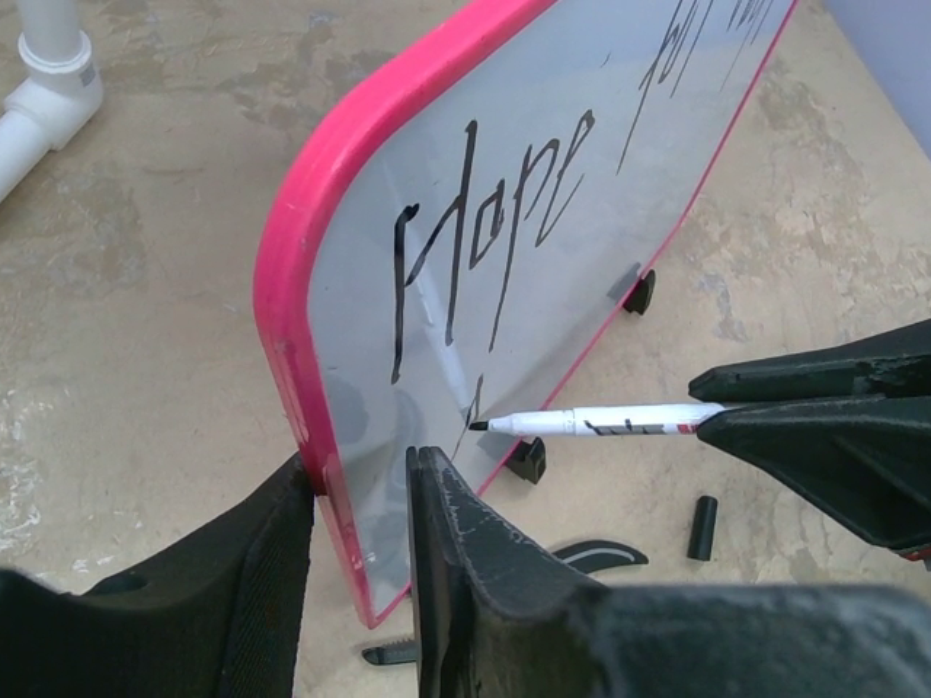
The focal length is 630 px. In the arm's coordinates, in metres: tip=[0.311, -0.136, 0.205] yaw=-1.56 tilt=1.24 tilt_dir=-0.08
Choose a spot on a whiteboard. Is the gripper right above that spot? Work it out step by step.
Whiteboard: pixel (495, 178)
Spot straight below the gripper: (370, 457)
Offset right in the image: about 0.010 m
Offset up in the image: about 0.042 m
Image right, in the arm's axes = (cos(yaw), sin(yaw)) = (cos(-1.56), sin(-1.56)) = (0.011, -1.000)
Image up, in the arm's axes = (-sin(yaw), cos(yaw)) = (1.000, 0.011)
Move = offset right * image right + offset up * image up = 0.010 * (0.011, -1.000) + 0.042 * (1.000, 0.011) = (0.042, -0.010) m
Goal = tip + move = (0.311, -0.136) + (0.042, -0.010) = (0.353, -0.146) m
Distance to move = sqrt(0.042^2 + (-0.010)^2) = 0.043 m
Lined up (within 0.02 m)? 0.043 >= 0.02, so no
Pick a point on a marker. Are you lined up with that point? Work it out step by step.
Marker: pixel (632, 420)
Spot straight below the gripper: (370, 457)
Offset right in the image: about 0.093 m
Offset up in the image: about 0.024 m
Image right, in the arm's axes = (cos(yaw), sin(yaw)) = (cos(-1.56), sin(-1.56)) = (0.011, -1.000)
Image up, in the arm's axes = (-sin(yaw), cos(yaw)) = (1.000, 0.011)
Move = offset right * image right + offset up * image up = 0.093 * (0.011, -1.000) + 0.024 * (1.000, 0.011) = (0.025, -0.093) m
Goal = tip + move = (0.311, -0.136) + (0.025, -0.093) = (0.336, -0.229) m
Distance to move = sqrt(0.025^2 + (-0.093)^2) = 0.096 m
Lined up (within 0.02 m)? 0.096 >= 0.02, so no
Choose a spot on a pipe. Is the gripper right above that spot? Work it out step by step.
Pipe: pixel (53, 102)
Spot straight below the gripper: (370, 457)
Offset right in the image: about -0.141 m
Offset up in the image: about 0.209 m
Image right, in the arm's axes = (cos(yaw), sin(yaw)) = (cos(-1.56), sin(-1.56)) = (0.011, -1.000)
Image up, in the arm's axes = (-sin(yaw), cos(yaw)) = (1.000, 0.011)
Move = offset right * image right + offset up * image up = -0.141 * (0.011, -1.000) + 0.209 * (1.000, 0.011) = (0.207, 0.143) m
Goal = tip + move = (0.311, -0.136) + (0.207, 0.143) = (0.518, 0.007) m
Distance to move = sqrt(0.207^2 + 0.143^2) = 0.252 m
Lined up (within 0.02 m)? 0.252 >= 0.02, so no
